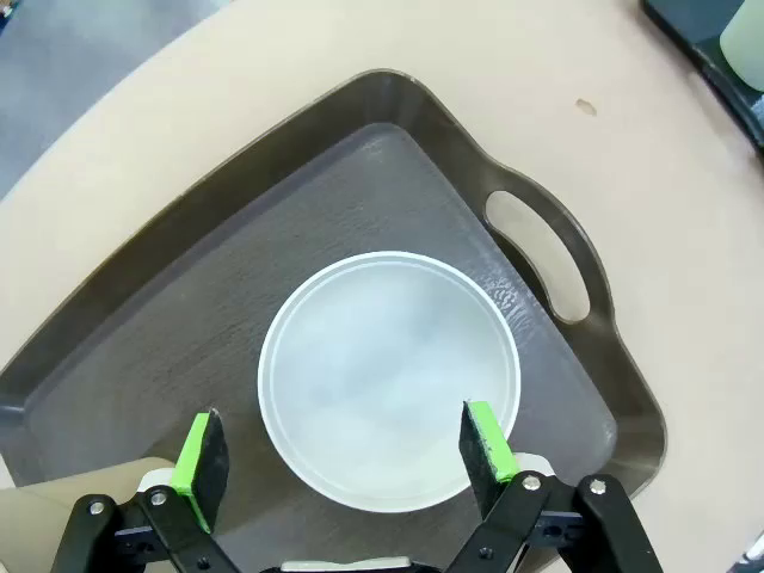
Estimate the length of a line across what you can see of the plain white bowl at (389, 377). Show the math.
Actual size ~ 11.4 cm
Edges: (304, 480), (470, 280)
Apparent size = sqrt((470 - 304)**2 + (480 - 280)**2) = 260 px
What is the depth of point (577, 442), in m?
0.22
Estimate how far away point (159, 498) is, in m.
0.09
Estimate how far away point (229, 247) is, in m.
0.25
